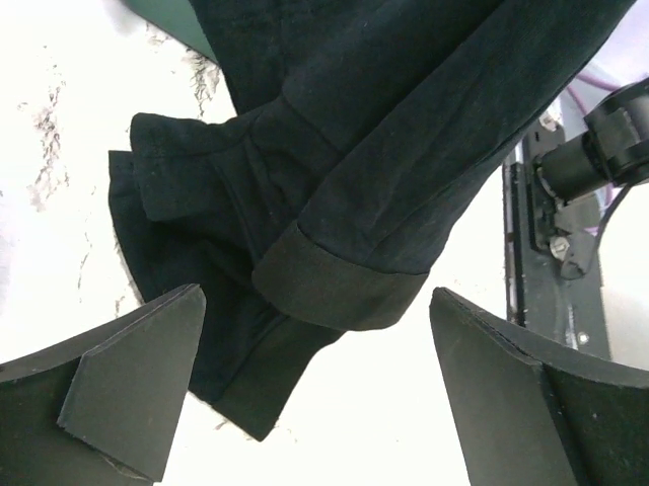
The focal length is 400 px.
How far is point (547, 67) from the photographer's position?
0.11 meters

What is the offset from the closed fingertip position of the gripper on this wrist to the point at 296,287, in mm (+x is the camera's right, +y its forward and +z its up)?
(-6, 15, 3)

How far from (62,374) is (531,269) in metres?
0.43

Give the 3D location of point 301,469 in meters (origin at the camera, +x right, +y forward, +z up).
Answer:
(-0.016, 0.252, -0.142)

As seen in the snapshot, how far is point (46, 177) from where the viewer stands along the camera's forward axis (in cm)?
24.0

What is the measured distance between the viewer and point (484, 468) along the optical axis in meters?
0.10

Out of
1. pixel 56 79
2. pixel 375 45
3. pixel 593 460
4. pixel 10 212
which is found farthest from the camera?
pixel 56 79

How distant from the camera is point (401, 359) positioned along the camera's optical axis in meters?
0.31

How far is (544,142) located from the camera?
490mm

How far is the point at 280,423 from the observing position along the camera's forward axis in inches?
10.06

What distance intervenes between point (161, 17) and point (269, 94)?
0.19 metres

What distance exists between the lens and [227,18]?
0.525 ft

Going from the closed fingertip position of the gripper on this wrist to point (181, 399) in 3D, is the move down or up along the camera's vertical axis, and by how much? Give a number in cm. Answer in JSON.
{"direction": "down", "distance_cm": 3.0}

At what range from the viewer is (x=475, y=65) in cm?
11.1

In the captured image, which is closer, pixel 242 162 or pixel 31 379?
pixel 31 379

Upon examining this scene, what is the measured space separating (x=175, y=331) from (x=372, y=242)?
0.08m

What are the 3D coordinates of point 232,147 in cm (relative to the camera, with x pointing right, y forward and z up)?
(-4.6, 19.5, 4.9)

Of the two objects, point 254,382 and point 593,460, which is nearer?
point 593,460

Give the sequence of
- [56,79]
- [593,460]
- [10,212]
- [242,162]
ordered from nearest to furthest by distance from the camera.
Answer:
[593,460], [242,162], [10,212], [56,79]

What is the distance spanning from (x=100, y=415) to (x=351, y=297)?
0.338 ft

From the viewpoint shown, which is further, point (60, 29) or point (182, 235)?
point (60, 29)

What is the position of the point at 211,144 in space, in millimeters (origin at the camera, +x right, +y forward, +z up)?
(-59, 203, 53)

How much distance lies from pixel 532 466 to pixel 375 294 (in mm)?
98

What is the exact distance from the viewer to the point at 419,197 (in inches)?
5.44

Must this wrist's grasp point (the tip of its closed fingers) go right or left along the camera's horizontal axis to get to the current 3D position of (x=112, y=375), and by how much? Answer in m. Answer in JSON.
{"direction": "left", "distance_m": 0.041}

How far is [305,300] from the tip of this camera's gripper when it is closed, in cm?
1.8
